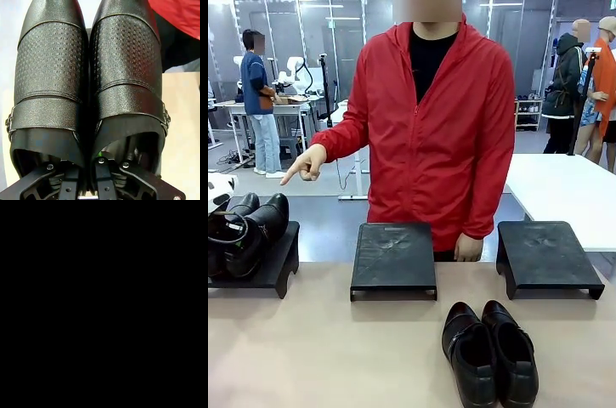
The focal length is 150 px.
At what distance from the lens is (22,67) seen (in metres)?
0.127

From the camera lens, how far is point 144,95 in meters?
0.122

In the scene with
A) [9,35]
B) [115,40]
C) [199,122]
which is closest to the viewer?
[115,40]

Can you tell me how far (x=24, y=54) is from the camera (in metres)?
0.129

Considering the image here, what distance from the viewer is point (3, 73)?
4.232 ft

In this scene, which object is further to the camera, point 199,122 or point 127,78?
point 199,122

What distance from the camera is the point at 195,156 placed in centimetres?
28.6

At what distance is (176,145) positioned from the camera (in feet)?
0.959

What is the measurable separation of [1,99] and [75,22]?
141.6 cm

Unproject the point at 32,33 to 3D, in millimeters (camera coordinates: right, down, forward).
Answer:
(-65, -66, 128)

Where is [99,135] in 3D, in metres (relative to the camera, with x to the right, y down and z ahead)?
(0.000, 0.027, 0.113)

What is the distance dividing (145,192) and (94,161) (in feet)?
0.155

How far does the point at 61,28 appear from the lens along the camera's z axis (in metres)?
0.129

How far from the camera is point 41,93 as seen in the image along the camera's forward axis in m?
0.115

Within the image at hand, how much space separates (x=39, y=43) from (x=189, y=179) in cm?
38.2

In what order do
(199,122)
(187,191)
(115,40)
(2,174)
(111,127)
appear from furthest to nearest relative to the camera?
1. (2,174)
2. (199,122)
3. (187,191)
4. (115,40)
5. (111,127)

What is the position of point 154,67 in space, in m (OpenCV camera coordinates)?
(0.053, -0.031, 0.138)

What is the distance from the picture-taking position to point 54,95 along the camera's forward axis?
0.382 feet

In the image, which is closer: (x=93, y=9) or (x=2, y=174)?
(x=2, y=174)

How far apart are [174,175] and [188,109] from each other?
0.153m

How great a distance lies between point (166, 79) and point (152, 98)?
0.248m

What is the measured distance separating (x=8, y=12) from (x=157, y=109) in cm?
224.3

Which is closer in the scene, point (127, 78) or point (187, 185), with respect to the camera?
point (127, 78)
